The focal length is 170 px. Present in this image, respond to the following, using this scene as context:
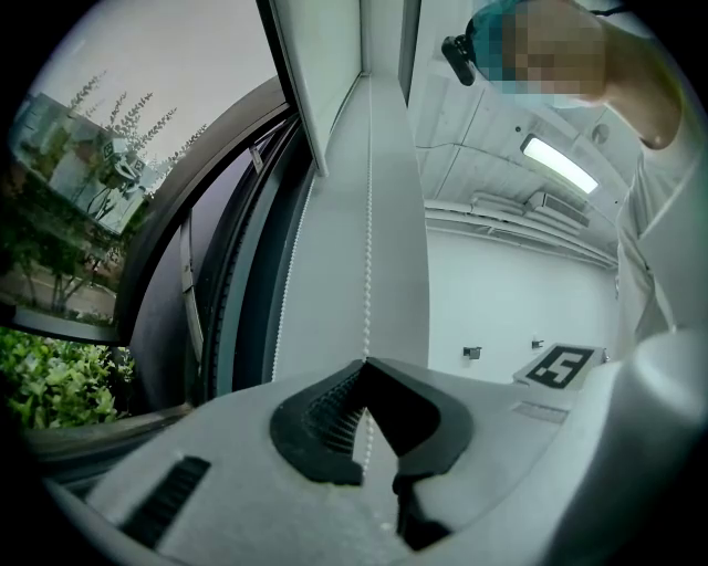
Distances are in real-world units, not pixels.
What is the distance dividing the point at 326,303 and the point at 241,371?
162mm

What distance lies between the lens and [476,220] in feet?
5.159

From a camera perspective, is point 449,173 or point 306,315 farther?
point 449,173

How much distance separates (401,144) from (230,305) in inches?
19.50

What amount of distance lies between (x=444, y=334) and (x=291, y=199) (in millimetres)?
1831

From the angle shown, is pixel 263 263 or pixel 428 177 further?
pixel 428 177

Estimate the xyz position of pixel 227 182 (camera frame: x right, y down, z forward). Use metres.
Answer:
(-0.301, -0.230, 0.298)

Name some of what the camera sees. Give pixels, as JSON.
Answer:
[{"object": "chain", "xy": [367, 255]}]

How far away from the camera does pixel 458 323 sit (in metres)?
1.618

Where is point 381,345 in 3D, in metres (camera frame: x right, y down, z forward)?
(0.035, 0.091, 0.226)

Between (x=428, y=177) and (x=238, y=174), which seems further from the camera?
(x=428, y=177)

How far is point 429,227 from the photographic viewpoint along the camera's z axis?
184.8 cm

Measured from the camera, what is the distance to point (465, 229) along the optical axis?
5.926 feet

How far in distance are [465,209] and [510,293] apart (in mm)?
1211

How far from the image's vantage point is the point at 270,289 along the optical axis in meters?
0.225

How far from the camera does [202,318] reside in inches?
7.90

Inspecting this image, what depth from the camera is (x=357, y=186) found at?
309 mm

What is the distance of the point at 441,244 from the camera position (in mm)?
1866
